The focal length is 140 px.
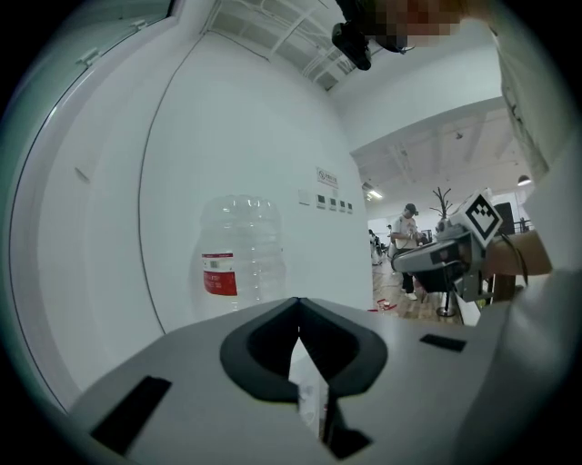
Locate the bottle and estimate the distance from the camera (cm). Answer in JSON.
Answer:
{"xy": [237, 260], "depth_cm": 29.8}

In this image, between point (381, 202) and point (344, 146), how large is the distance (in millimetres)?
5065

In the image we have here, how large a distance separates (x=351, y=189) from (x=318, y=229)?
69.7cm

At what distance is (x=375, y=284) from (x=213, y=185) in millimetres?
3776

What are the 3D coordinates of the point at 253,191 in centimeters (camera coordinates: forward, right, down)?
(60.1, -18.2, -19.2)

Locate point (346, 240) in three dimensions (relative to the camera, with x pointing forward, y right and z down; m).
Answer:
(1.065, 0.436, 0.060)

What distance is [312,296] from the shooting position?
75.3 centimetres

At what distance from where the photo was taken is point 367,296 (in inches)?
48.69

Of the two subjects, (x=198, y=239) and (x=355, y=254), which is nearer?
(x=198, y=239)

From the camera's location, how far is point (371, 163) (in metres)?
3.866

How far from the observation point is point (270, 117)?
71.8 centimetres

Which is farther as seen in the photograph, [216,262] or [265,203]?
[265,203]

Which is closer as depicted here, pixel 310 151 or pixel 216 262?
pixel 216 262

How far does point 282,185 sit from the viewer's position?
2.351 feet

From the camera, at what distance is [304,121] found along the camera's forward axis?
0.932 m

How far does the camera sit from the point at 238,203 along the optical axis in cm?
31.9

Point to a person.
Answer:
(406, 247)

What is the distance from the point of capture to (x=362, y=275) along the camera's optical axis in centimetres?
118.0

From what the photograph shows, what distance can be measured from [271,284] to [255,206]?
0.706 ft
